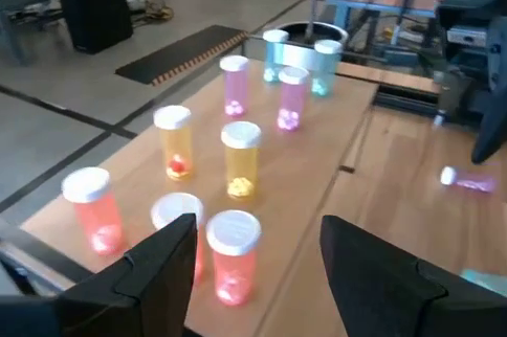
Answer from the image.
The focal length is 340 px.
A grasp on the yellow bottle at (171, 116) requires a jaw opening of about 0.024 meters.
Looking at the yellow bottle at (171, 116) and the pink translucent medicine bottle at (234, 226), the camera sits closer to the pink translucent medicine bottle.
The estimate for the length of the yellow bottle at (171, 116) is 0.064 meters.
